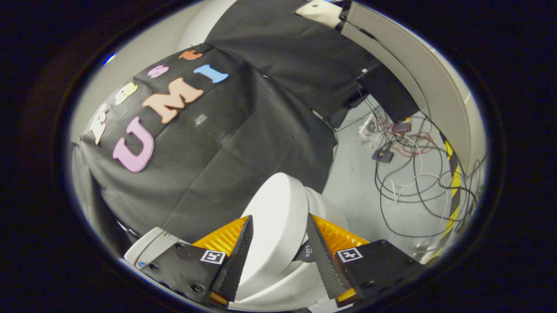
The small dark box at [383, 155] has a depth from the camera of 556 mm.
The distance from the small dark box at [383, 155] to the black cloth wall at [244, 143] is 743 mm.
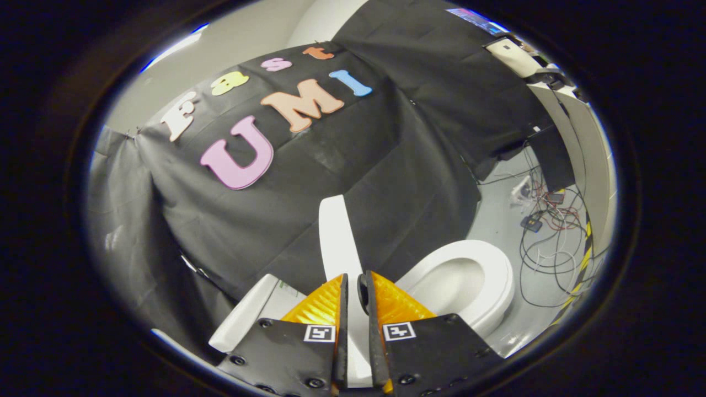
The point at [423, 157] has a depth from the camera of 936 mm.
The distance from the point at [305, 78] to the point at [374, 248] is 1087 mm.
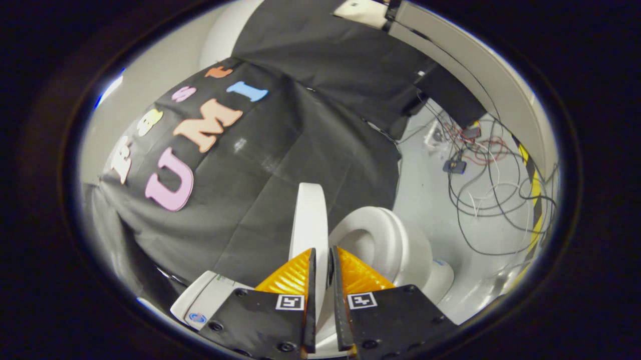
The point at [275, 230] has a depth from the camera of 682 mm.
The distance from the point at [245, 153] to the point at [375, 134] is 877 mm.
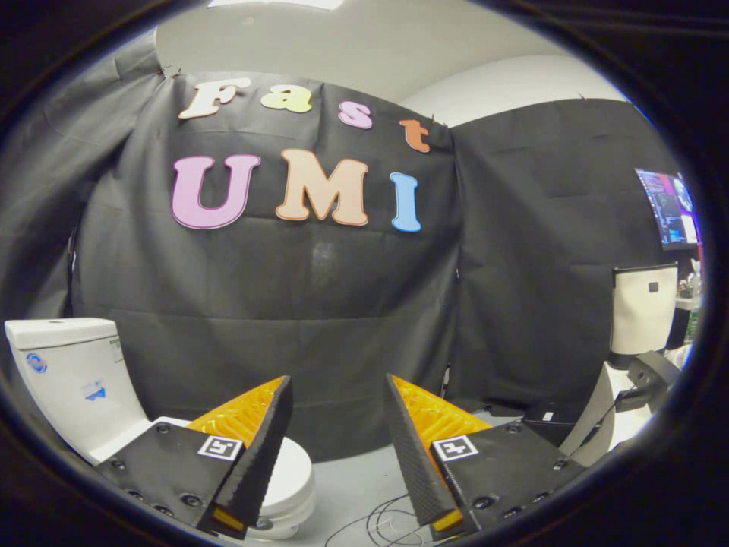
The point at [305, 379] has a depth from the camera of 761 mm.
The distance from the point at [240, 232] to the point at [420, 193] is 780 mm.
